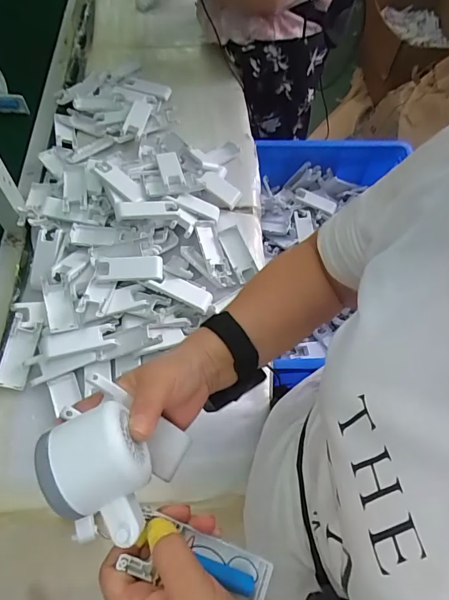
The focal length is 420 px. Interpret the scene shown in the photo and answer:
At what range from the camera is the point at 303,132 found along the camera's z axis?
107.7 cm

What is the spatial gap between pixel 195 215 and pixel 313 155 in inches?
14.56

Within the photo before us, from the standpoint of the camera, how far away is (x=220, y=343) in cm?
37.5

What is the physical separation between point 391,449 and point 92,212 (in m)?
0.630

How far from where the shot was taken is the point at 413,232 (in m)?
0.268

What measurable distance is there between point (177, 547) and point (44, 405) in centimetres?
39.5

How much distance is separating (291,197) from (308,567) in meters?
0.766

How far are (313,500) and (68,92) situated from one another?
84.2 centimetres

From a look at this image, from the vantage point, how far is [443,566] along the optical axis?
0.190 m

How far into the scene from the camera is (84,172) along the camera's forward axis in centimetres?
70.6

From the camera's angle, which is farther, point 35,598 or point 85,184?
point 85,184

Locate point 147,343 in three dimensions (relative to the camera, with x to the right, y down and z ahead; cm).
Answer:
(-10.9, 6.1, 59.1)

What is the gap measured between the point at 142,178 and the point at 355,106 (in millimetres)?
1424

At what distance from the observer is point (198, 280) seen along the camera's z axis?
2.233 ft

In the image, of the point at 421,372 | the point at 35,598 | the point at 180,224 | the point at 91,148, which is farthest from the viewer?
the point at 91,148

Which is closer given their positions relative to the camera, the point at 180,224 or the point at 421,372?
the point at 421,372

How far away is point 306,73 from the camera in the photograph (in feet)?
3.038

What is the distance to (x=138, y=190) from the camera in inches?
27.42

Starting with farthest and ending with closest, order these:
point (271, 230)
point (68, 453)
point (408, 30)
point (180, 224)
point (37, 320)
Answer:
point (408, 30), point (271, 230), point (180, 224), point (37, 320), point (68, 453)

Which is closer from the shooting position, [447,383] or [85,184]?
[447,383]

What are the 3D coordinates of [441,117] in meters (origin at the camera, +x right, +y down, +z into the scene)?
(0.712, -0.600, 1.387)

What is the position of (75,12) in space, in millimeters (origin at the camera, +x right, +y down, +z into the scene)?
(-324, -624, 917)

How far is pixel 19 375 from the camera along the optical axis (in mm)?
587
